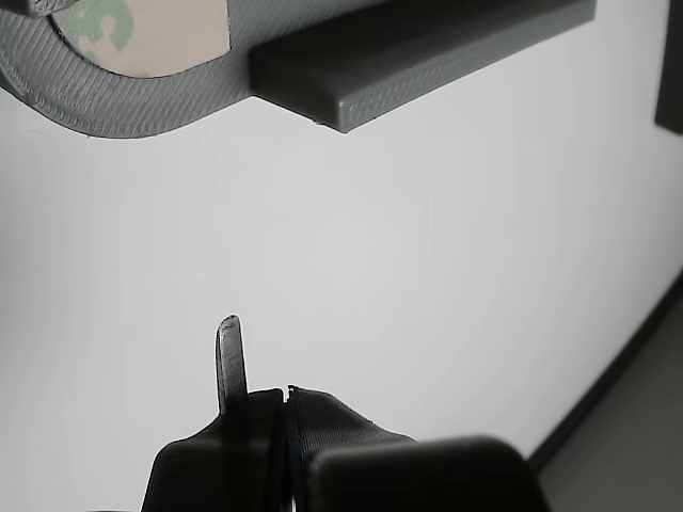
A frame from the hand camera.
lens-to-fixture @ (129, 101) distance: 10.1 cm
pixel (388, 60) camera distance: 11.4 cm
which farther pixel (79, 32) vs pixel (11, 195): Pixel (11, 195)
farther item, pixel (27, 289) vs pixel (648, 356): Pixel (648, 356)
